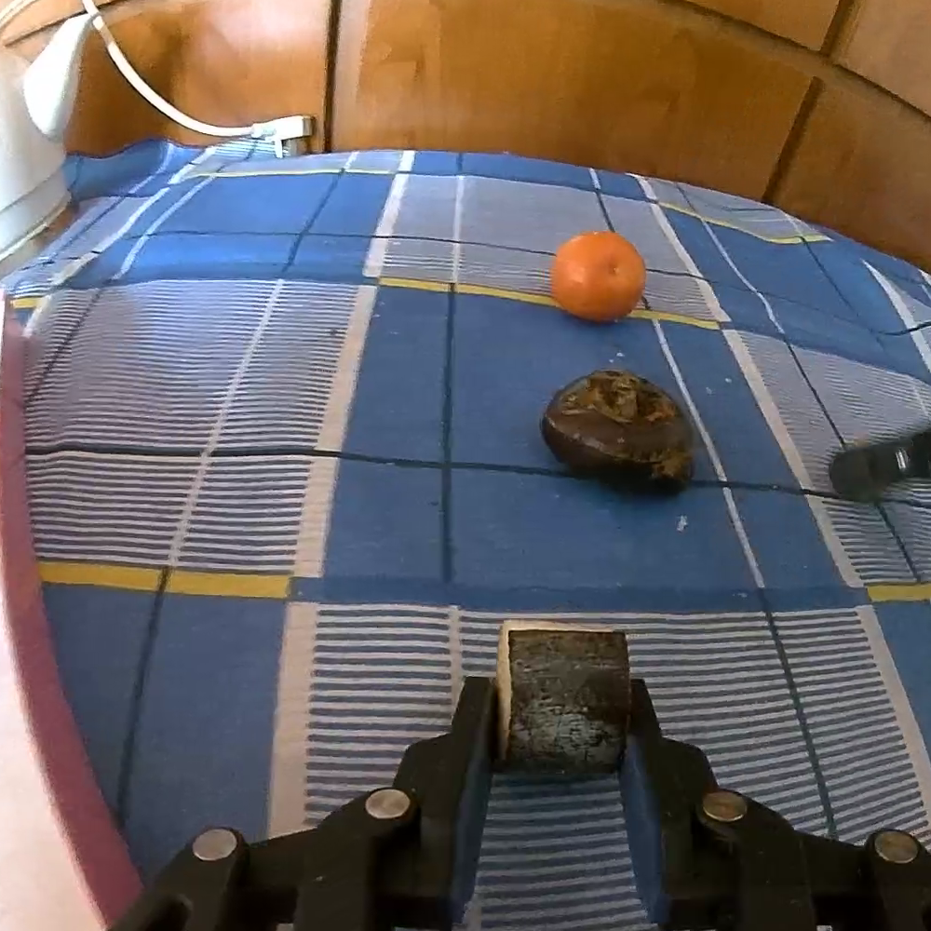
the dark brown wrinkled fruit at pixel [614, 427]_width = 0.047 meters
